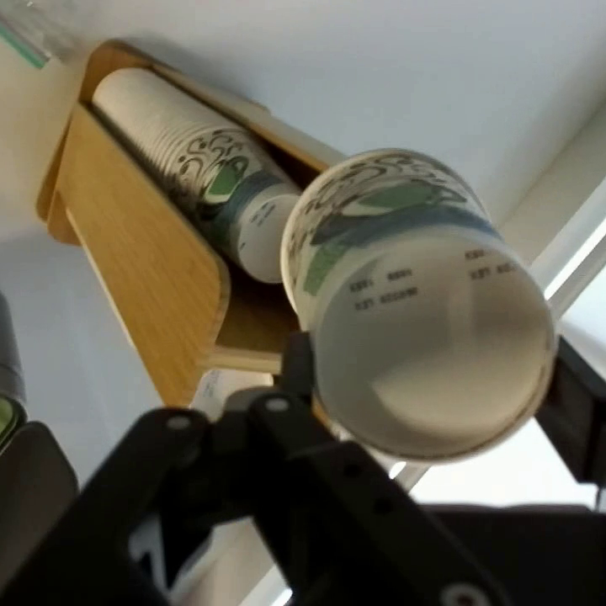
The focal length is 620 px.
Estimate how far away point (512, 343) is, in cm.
15.0
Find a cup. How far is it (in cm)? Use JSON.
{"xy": [413, 291], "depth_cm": 15.0}
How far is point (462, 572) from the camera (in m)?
0.07
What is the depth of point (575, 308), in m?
1.08
